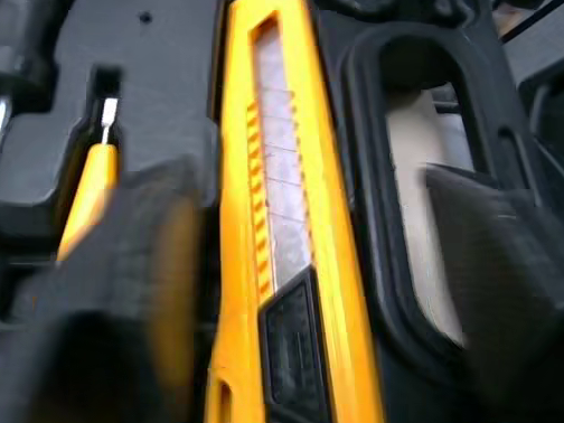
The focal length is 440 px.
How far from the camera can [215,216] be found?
10.7cm

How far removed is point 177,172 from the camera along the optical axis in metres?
0.093

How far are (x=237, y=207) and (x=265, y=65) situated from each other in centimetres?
4.5

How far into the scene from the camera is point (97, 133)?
115 millimetres

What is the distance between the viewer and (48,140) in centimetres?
10.6

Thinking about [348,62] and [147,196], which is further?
[348,62]

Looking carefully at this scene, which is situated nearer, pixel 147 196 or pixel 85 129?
pixel 147 196

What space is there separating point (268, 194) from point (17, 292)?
0.063 m

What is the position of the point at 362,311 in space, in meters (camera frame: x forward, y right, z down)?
(0.091, 0.016, 0.021)

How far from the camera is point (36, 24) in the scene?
11.4 cm

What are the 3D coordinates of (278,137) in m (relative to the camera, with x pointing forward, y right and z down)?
(0.112, -0.001, -0.019)

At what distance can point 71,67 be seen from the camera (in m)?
0.115

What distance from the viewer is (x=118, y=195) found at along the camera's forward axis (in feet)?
0.273

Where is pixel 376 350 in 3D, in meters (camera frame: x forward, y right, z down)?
(0.091, 0.019, 0.029)

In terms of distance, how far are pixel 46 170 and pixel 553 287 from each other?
10.4cm

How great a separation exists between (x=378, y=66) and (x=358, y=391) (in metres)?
0.085

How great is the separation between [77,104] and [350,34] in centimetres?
8.0

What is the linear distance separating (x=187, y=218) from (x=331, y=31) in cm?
7.6

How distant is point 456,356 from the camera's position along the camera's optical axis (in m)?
0.087

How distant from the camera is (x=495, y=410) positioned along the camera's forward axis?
0.253ft
